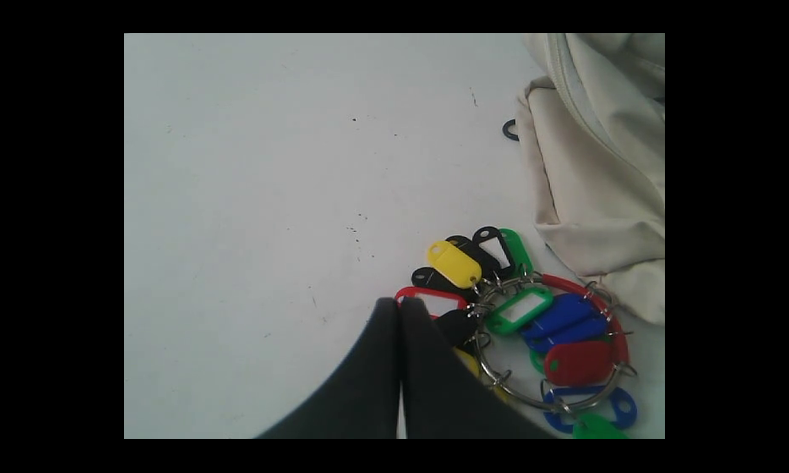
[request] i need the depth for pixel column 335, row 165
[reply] 15.1 inches
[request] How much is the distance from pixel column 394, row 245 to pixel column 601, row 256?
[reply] 5.4 inches
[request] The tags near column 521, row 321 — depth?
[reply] 9.8 inches
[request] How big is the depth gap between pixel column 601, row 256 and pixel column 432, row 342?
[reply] 6.7 inches
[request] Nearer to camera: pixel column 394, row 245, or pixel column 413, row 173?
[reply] pixel column 394, row 245
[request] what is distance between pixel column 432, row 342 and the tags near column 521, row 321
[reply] 7.0 inches
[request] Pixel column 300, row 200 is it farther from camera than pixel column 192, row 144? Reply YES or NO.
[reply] NO
